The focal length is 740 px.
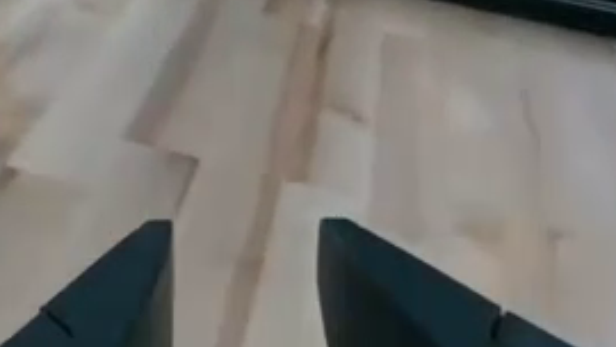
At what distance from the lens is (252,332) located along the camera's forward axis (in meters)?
0.30

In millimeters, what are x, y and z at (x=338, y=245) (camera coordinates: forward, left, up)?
(100, -4, -9)

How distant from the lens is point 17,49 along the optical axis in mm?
427

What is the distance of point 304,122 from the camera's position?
1.413 feet

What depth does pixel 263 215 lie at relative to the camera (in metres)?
0.36

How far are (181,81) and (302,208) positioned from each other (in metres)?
0.12

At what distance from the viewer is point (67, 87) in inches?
16.01

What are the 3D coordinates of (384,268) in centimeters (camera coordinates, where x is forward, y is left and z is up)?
(9.2, -0.9, -1.1)

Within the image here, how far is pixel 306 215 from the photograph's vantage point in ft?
1.20

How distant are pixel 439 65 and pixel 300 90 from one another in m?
0.12

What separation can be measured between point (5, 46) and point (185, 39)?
0.12 metres

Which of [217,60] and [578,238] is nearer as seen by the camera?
[578,238]

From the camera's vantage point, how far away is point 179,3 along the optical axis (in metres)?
0.52

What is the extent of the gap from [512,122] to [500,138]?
0.079ft

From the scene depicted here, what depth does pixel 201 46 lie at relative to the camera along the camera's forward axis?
0.48 m

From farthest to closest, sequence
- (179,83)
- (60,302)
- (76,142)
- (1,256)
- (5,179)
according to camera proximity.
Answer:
(179,83) > (76,142) > (5,179) > (1,256) > (60,302)

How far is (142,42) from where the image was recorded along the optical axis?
466 mm

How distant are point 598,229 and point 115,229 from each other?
0.25 m

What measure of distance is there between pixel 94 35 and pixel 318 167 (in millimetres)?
178

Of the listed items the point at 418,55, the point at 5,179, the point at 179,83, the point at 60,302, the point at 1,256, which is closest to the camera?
the point at 60,302

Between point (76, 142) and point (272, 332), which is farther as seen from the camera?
point (76, 142)

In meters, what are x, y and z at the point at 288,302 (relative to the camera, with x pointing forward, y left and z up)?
(0.316, 0.009, -0.053)
